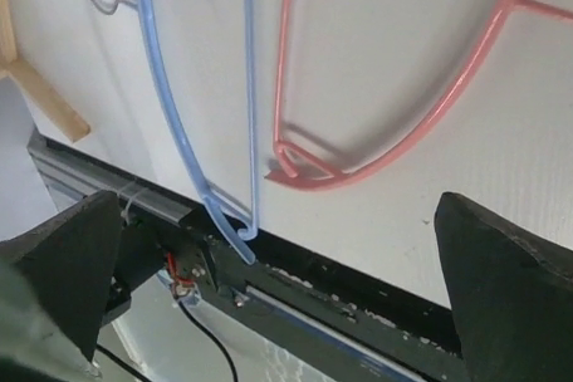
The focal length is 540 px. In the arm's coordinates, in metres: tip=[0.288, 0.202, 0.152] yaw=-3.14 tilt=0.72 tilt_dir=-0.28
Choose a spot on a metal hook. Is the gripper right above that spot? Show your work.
Metal hook: at (108, 6)
Spot straight below the gripper: (496, 20)
Error right in the picture ≈ -0.312 m
Error up in the picture ≈ -0.094 m, ignoring height (the point only appears above the landing spot because of the viewpoint)
Picture right, in the arm's axes = (cos(yaw), sin(yaw)) = (cos(-3.14), sin(-3.14)) = (-1.000, -0.002)
Picture up, in the arm's axes = (-sin(yaw), cos(yaw)) = (0.002, -1.000)
Move = error right × picture right + error up × picture up = -0.312 × (-1.000, -0.002) + (-0.094) × (0.002, -1.000) = (0.312, 0.095) m
Goal = tip + move = (0.288, 0.202) + (0.312, 0.095) = (0.600, 0.297) m
Length of the move = √(0.312² + 0.095²) = 0.326 m
Lined up (within 0.02 m)? 0.326 ≥ 0.02, so no
